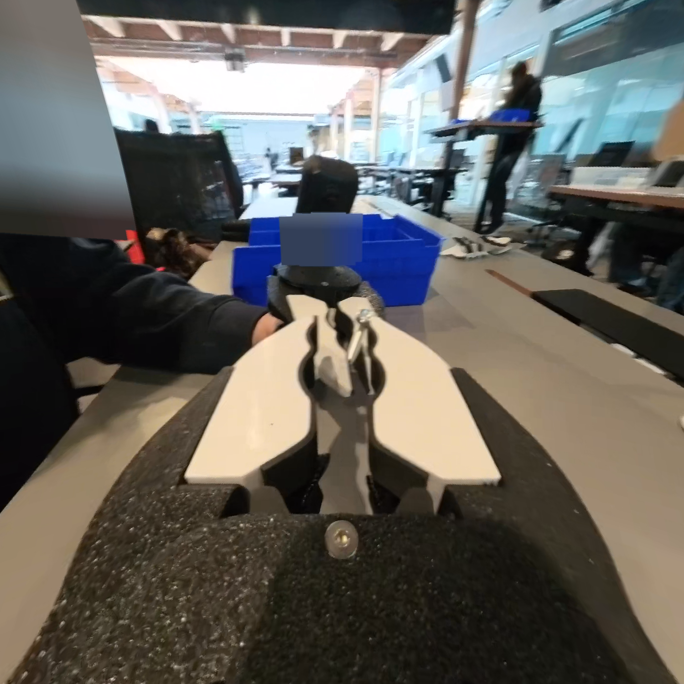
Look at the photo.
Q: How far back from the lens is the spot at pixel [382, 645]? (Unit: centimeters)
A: Approx. 3.8 cm
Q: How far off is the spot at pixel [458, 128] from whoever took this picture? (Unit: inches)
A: Approx. 110.4 in
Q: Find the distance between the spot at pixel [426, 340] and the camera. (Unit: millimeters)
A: Approx. 368 mm
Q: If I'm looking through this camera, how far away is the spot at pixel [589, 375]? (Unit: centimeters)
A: Approx. 30.8 cm
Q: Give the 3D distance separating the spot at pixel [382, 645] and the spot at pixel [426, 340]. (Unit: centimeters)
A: Approx. 34.8 cm
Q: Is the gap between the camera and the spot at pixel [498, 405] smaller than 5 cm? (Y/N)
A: N
